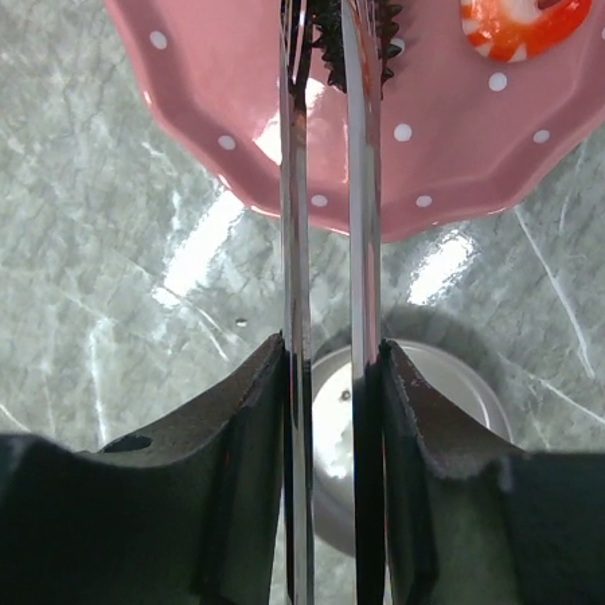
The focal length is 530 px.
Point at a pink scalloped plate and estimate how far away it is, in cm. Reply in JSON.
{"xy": [475, 128], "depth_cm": 20.9}
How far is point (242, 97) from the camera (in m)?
0.211
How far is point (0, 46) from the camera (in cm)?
21.9
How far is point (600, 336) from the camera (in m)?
0.249
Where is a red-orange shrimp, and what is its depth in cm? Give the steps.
Pixel: (508, 26)
Edge pixels: (461, 10), (588, 10)
Size in pixels = 588 - 461 = 127 px
Actual size ~ 4.5 cm
Distance from the camera = focal length * actual size / size in pixels = 530 * 4.5 / 127 = 18.8 cm
